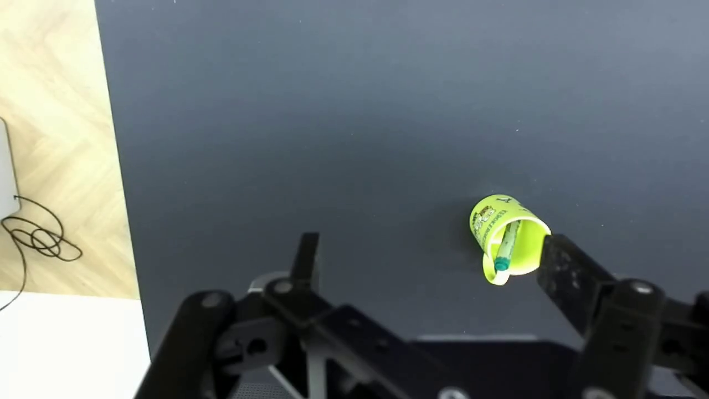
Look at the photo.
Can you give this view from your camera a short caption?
Marker in a yellow-green mug beside a gripper
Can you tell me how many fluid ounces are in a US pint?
16 fluid ounces
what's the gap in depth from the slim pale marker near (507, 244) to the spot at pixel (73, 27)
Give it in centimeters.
about 68.5 cm
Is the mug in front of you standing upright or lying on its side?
The mug is lying on its side.
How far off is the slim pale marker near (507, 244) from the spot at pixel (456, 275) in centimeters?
about 13.4 cm
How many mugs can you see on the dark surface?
There is one mug on the dark surface.
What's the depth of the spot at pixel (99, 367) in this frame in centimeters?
about 145.1 cm
